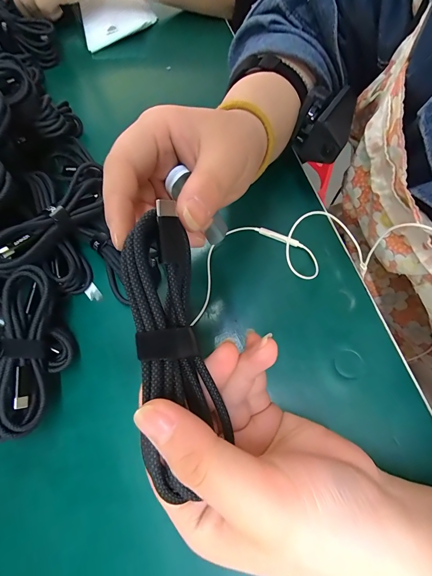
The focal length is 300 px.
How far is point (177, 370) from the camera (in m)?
0.11
